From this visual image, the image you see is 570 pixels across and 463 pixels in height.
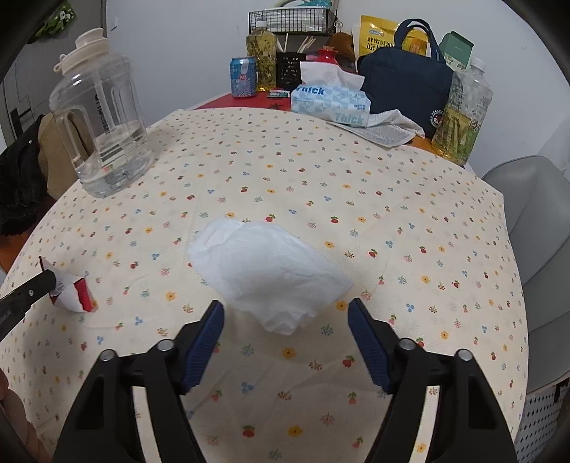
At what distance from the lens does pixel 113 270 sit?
0.15 m

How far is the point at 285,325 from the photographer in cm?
11.3

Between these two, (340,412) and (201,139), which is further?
(201,139)

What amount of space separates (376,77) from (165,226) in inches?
18.42

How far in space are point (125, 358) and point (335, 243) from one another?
0.16m

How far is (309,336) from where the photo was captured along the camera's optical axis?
127 mm

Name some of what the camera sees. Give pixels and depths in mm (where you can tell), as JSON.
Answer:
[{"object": "jug", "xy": [102, 132]}, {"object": "crumpled tissue", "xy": [267, 271], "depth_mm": 129}, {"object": "tablecloth", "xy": [410, 221], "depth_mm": 193}]

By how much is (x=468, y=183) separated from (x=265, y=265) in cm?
35.9

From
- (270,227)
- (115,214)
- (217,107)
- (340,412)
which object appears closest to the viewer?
(340,412)

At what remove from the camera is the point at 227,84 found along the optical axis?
2.389ft

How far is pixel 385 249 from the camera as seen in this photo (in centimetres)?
17.1

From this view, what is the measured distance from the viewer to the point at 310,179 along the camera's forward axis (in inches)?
8.89

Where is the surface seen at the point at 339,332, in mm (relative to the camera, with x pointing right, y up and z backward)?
(35, -56, -128)

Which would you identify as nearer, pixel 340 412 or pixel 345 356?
pixel 340 412

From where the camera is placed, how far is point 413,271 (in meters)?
0.16

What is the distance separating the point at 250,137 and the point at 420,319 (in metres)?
0.30

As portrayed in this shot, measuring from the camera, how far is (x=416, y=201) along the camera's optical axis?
21.4 cm

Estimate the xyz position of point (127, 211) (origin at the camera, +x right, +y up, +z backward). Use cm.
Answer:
(-17.3, 3.6, -19.2)
